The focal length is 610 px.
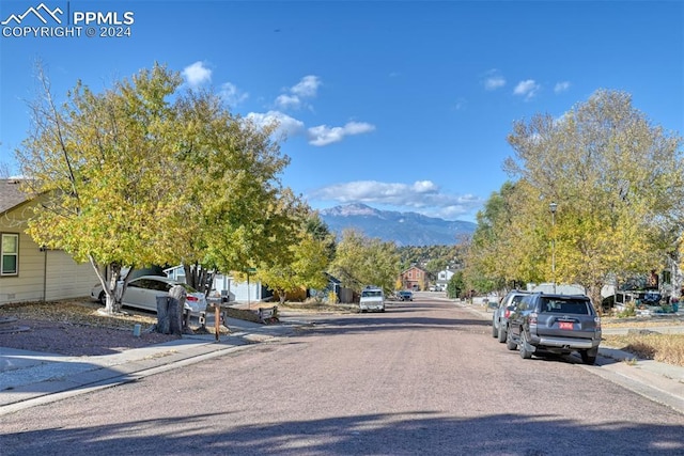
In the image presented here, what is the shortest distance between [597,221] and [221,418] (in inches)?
1135

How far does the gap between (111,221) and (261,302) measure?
3080 cm

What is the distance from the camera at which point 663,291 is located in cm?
5591

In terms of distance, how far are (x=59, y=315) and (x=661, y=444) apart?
17871mm

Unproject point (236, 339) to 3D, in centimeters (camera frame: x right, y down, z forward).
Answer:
(-347, 366, 2003)

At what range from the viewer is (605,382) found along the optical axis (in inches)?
476

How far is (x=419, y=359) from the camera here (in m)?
14.7

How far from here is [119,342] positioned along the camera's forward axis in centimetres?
1600

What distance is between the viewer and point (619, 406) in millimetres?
9430

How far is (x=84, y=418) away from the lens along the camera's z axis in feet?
26.4

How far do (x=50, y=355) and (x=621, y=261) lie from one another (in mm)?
26335

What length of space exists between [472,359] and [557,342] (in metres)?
2.19

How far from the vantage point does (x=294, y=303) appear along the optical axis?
168 ft

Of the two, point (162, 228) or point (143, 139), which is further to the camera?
point (143, 139)

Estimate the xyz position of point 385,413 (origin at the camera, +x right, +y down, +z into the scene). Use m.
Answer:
(0.59, 2.52, 8.25)

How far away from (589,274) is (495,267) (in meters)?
18.3

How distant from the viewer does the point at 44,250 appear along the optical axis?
23.4 m

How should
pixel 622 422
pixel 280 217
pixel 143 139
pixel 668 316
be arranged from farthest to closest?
pixel 668 316 → pixel 280 217 → pixel 143 139 → pixel 622 422

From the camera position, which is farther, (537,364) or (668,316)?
(668,316)

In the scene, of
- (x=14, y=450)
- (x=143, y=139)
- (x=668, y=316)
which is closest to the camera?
(x=14, y=450)

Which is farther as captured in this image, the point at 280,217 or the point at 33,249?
the point at 280,217

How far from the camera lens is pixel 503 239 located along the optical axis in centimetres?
5150

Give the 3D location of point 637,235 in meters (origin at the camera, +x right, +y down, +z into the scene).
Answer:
(14.65, 0.37, 30.16)
